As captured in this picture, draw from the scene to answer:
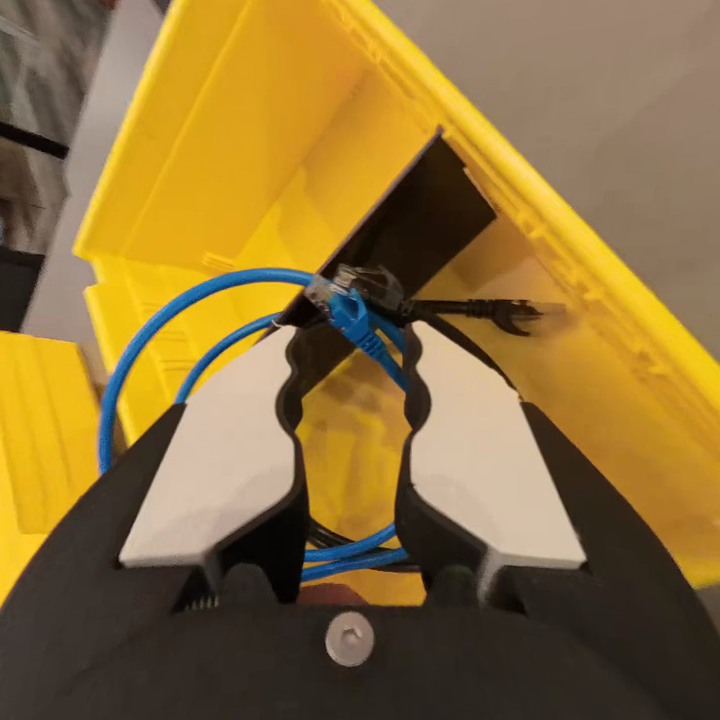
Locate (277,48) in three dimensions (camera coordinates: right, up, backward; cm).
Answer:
(-4.4, 16.5, -21.1)

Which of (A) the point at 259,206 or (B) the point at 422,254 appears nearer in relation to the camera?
(B) the point at 422,254

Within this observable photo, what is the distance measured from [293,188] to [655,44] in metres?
0.201

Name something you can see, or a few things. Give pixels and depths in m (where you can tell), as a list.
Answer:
- coiled blue ethernet cord (349, 315)
- yellow bin (238, 117): 0.231 m
- black divider (424, 215): 0.164 m
- black ethernet cord (490, 308)

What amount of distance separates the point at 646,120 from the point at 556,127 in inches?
1.33

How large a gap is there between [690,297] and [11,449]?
0.549 meters

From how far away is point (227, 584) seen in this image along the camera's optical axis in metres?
0.057

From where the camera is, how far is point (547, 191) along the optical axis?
89 millimetres

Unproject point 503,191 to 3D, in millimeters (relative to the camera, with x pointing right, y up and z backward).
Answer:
(44, 52, -123)

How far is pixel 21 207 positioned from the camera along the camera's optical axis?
303.7cm

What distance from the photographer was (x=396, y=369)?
16.1 cm

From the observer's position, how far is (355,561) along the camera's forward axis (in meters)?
0.202

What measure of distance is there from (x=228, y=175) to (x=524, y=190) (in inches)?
8.68

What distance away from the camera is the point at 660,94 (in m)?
0.160

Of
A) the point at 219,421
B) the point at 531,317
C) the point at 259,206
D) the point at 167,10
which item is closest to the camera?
the point at 219,421

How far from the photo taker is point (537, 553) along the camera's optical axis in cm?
6.2

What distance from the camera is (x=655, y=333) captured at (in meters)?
0.077
